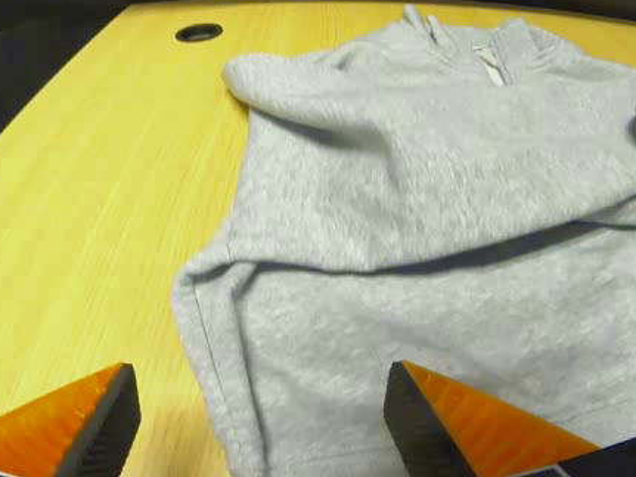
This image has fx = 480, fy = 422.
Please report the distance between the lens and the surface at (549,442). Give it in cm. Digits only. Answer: 9.7
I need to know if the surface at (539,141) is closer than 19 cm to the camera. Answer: no
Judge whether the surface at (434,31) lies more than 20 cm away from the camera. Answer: yes
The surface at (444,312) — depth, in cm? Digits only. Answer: 22.8
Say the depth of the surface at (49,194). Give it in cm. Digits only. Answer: 28.2
